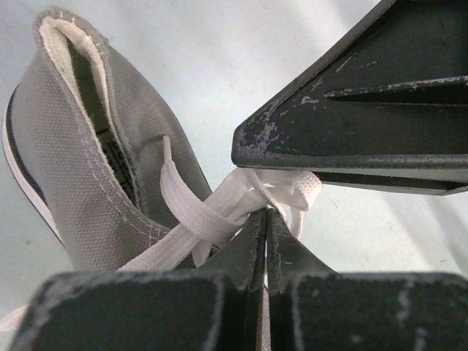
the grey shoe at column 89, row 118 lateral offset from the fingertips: Left by 5.0 cm
